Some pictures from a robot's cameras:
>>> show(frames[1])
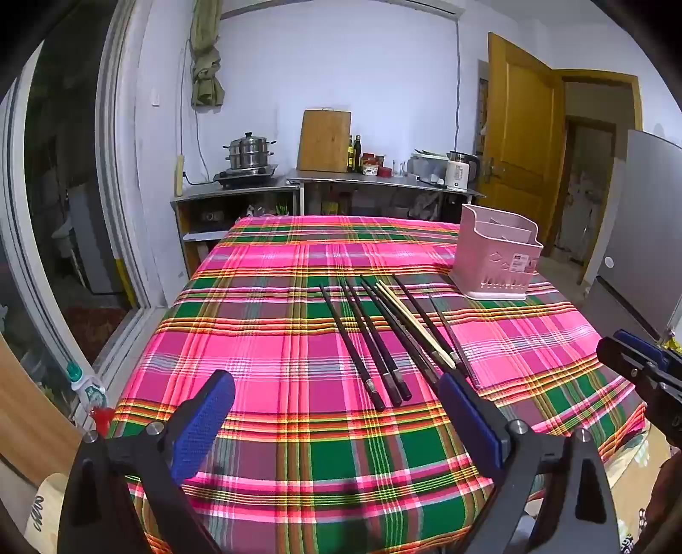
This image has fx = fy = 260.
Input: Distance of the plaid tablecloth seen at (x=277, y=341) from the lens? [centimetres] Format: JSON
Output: {"result_cm": 31}
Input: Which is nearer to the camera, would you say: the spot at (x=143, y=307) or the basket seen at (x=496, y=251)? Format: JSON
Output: {"result": "basket seen at (x=496, y=251)"}
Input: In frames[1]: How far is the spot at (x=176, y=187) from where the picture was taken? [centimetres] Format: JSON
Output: {"result_cm": 118}
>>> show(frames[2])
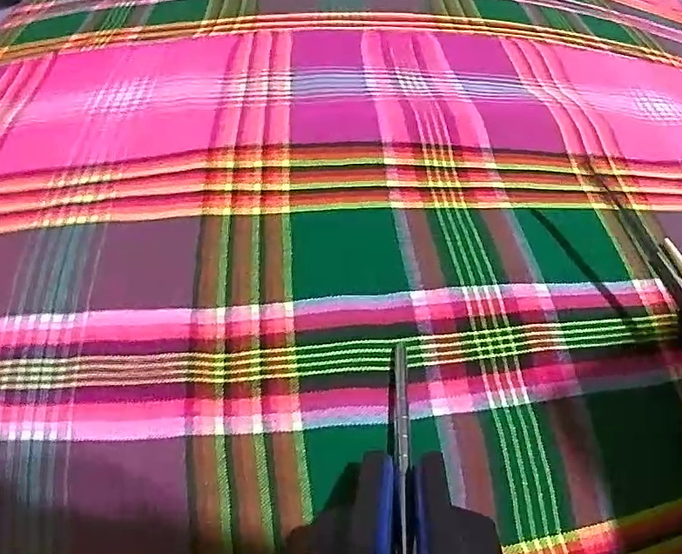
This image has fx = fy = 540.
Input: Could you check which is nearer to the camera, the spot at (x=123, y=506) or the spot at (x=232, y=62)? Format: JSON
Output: {"result": "spot at (x=123, y=506)"}
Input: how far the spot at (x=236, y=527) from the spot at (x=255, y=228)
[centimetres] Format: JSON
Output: {"result_cm": 9}
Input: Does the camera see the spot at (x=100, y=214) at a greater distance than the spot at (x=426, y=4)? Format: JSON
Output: {"result": false}
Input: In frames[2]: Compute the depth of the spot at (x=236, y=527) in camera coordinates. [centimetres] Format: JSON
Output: {"result_cm": 11}
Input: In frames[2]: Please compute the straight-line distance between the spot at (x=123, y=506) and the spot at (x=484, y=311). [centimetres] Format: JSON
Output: {"result_cm": 12}
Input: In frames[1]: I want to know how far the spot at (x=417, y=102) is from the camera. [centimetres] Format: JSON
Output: {"result_cm": 142}
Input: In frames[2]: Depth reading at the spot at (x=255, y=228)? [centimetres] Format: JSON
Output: {"result_cm": 17}
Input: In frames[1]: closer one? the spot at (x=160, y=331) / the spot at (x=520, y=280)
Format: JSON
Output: {"result": "spot at (x=160, y=331)"}
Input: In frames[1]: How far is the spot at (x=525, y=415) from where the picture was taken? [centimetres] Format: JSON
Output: {"result_cm": 21}
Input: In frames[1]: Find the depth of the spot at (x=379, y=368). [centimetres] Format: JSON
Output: {"result_cm": 28}
